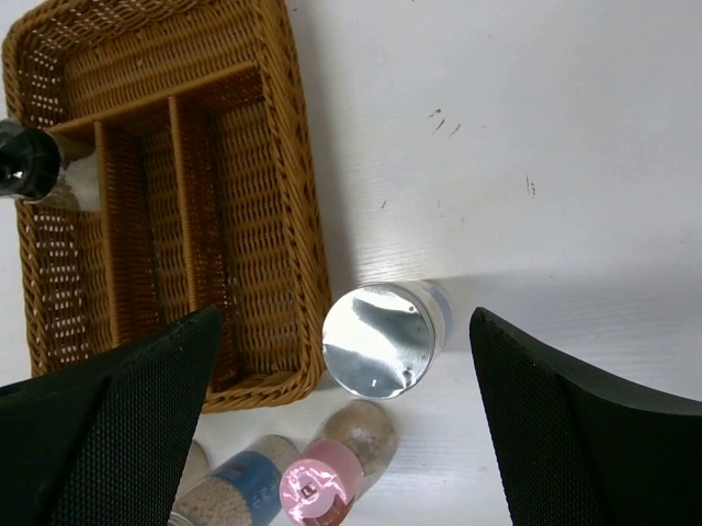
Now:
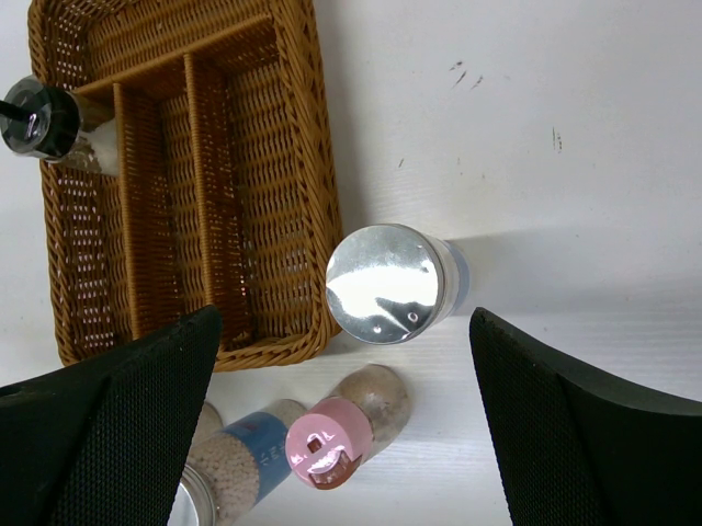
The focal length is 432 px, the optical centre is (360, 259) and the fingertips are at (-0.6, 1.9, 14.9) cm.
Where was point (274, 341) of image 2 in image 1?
[261, 379]
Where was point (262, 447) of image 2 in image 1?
[253, 489]
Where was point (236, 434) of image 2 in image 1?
[227, 478]
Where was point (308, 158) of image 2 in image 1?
[295, 202]
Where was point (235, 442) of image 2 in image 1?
[227, 486]
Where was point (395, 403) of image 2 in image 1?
[381, 438]
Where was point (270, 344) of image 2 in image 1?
[258, 384]
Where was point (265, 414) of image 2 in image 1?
[254, 454]
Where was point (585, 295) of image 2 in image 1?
[558, 332]
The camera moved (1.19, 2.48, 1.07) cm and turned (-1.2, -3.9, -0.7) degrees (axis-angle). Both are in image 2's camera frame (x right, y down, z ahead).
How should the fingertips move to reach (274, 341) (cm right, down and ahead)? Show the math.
Same point in image 1: (261, 379)
Lens distortion: small
Corrected for the turn = (261, 379) rotated by (1.2, 3.9, 0.7) degrees = (291, 367)
Shift in y = 367 - 341 = 26 px
Pixels from centre = 367 - 259 = 108 px
Depth = (focal length · move down - pixels from centre · move ahead) / shift = (432 · 2.48 - 108 · 1.07) / 26 = (1071.36 - 115.56) / 26 = 955.8 / 26 = 36.8 cm
Right of the camera = (x - centre x) · depth / focal length = (274 - 360) · 36.8 / 432 = -7.3 cm
Down from the camera = (y - centre y) · depth / focal length = (341 - 259) · 36.8 / 432 = 7.0 cm
From the fingertips = (right, down, depth) - fingertips = (-7.3, 7.0, 36.8) - (-0.6, 1.9, 14.9) = (-6.7, 5.1, 21.9) cm
Is that point where the fingertips would close? no
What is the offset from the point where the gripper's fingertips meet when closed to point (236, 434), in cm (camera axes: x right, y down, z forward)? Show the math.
Same point in image 1: (227, 478)
Lens distortion: small
Corrected for the turn = (227, 478) rotated by (1.2, 3.9, 0.7) degrees = (257, 461)
Shift in y = 461 - 434 = 27 px
Pixels from centre = 461 - 259 = 202 px
Depth = (focal length · move down - pixels from centre · move ahead) / shift = (432 · 2.48 - 202 · 1.07) / 27 = (1071.36 - 216.14) / 27 = 855.22 / 27 = 31.7 cm
Right of the camera ≈ -9.2 cm
Down from the camera ≈ 12.9 cm
From the fingertips = (right, down, depth) - fingertips = (-9.2, 12.9, 31.7) - (-0.6, 1.9, 14.9) = (-8.6, 11.0, 16.8) cm
Is that point where the fingertips would close? no
